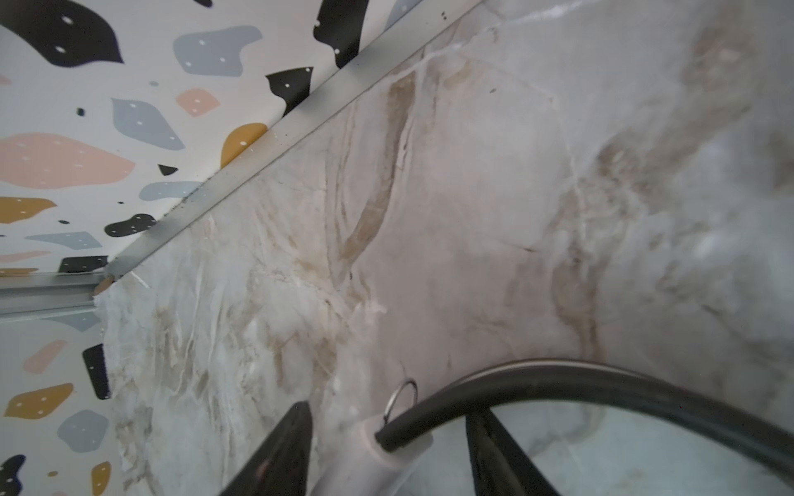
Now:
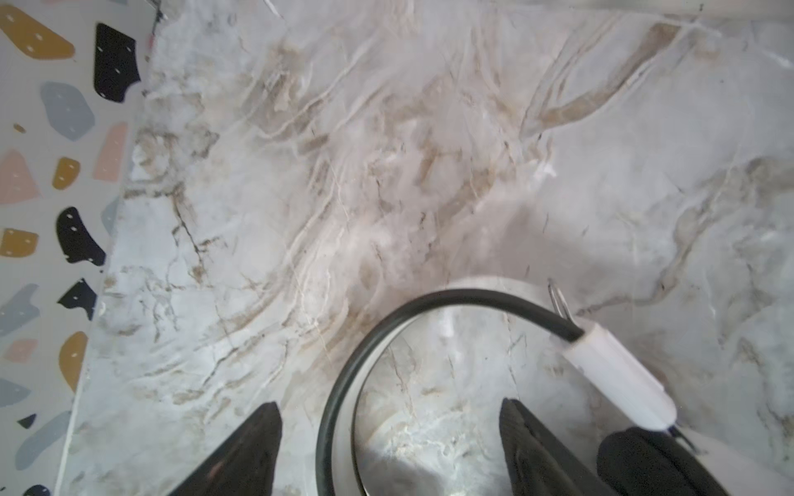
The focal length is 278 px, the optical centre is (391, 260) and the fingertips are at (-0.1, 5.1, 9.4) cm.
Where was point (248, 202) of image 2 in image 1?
[184, 462]
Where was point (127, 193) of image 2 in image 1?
[125, 485]
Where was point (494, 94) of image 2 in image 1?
[296, 258]
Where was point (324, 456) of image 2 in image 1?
out of view
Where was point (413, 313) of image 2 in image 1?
out of view
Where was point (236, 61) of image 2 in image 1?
[141, 339]
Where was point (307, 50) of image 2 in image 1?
[171, 303]
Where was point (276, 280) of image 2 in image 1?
out of view
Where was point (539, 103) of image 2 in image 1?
[333, 241]
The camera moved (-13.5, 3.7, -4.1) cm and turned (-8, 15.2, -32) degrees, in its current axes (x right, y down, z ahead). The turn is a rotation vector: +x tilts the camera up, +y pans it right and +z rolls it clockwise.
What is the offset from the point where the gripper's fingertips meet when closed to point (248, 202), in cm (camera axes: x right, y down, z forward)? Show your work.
Match in image 1: (184, 462)
Lens distortion: small
With the camera's turn undone = (184, 462) rotated by (8, -15.2, 32) degrees = (-36, 272)
Parallax in x = -36 - 248 = -284 px
Pixels from centre = -36 - 391 = -427 px
Depth = (focal length * move right - pixels from centre * move ahead) / parallax = (278 * (-13.5) - (-427) * (-4.1)) / (-284) = (-3753 - 1750.7) / (-284) = -5503.7 / (-284) = 19.4 cm
Right of the camera ≈ -10.0 cm
Down from the camera ≈ -3.8 cm
Offset = (right, down, depth) - fingertips = (-10.0, -3.8, 19.4) - (-0.1, 5.1, 9.4) = (-9.9, -8.9, 10.0) cm
Is that point where the fingertips would close? no
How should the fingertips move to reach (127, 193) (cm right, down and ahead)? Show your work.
Match in image 1: (125, 485)
Lens distortion: small
With the camera's turn undone = (125, 485) rotated by (8, -15.2, 32) degrees = (-152, 258)
Parallax in x = -152 - 127 = -279 px
Pixels from centre = -152 - 391 = -543 px
Depth = (focal length * move right - pixels from centre * move ahead) / parallax = (278 * (-13.5) - (-543) * (-4.1)) / (-279) = (-3753 - 2226.3) / (-279) = -5979.3 / (-279) = 21.4 cm
Right of the camera ≈ -20.3 cm
Down from the camera ≈ -4.9 cm
Offset = (right, down, depth) - fingertips = (-20.3, -4.9, 21.4) - (-0.1, 5.1, 9.4) = (-20.2, -10.0, 12.0) cm
Is that point where the fingertips would close? no
